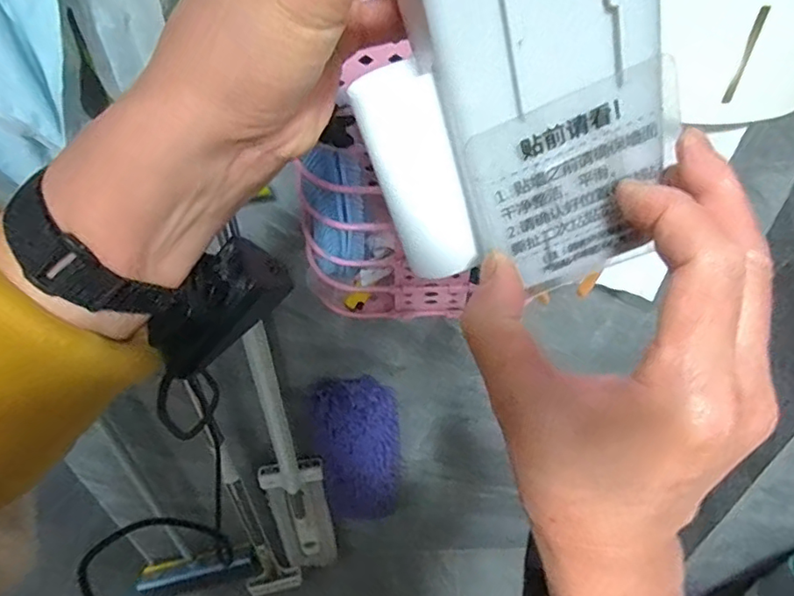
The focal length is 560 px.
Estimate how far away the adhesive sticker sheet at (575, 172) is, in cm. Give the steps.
Edge pixels: (456, 160), (680, 113)
Actual size ≈ 7.9 cm
Apparent size = √((680 − 456)² + (160 − 113)²) = 229 px
Depth = focal length × actual size ÷ apparent size = 560 × 7.9 ÷ 229 = 19.3 cm
